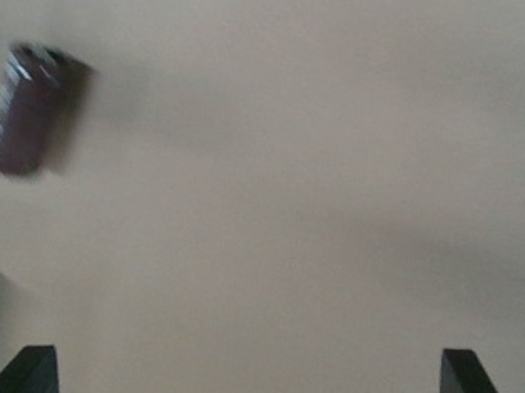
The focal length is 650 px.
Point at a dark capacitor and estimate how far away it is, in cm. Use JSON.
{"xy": [25, 107], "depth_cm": 30.4}
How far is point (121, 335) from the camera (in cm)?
36.1
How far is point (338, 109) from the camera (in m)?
0.32
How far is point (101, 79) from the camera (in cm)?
32.5
